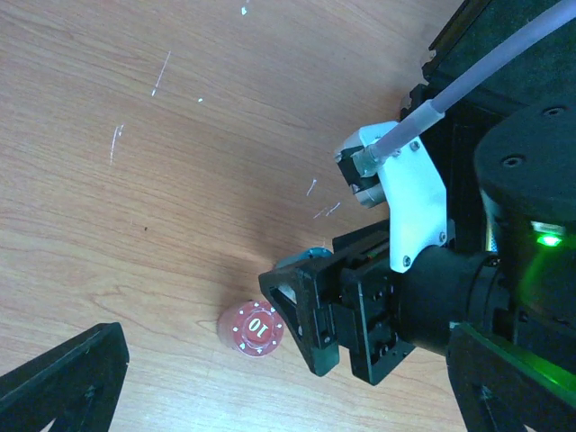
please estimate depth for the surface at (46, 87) approx. 0.283 meters
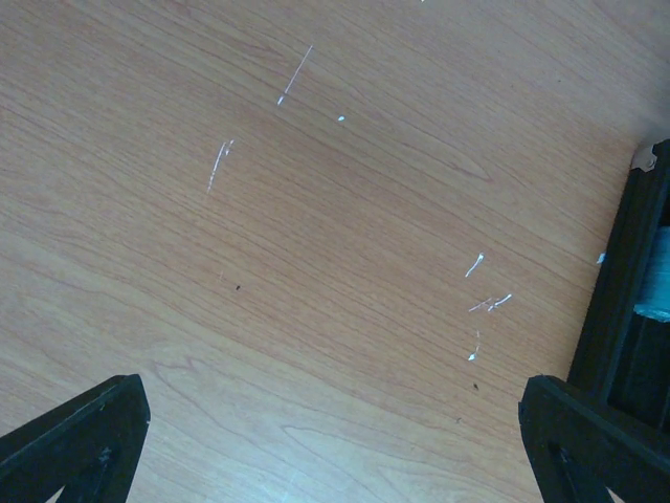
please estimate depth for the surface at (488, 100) approx. 0.280 meters
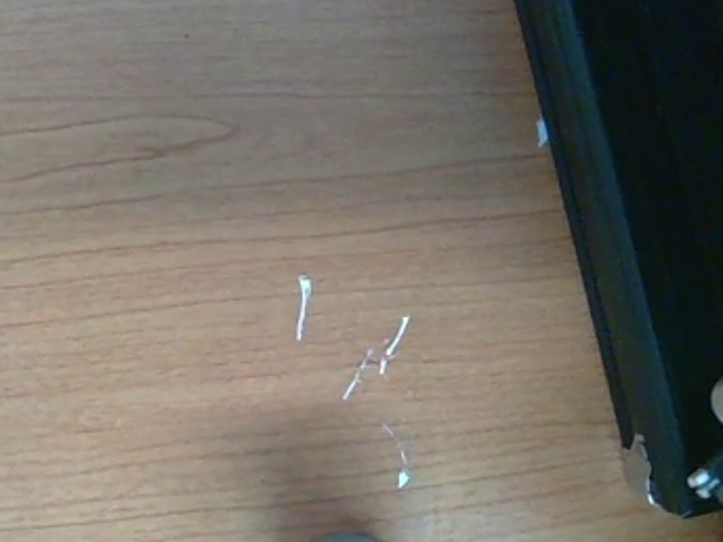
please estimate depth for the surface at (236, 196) approx. 0.253 meters
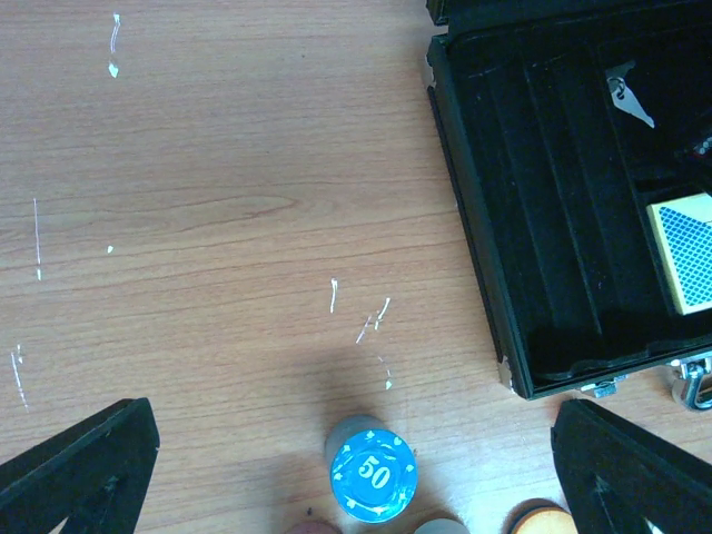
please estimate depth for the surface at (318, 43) approx. 0.267 meters
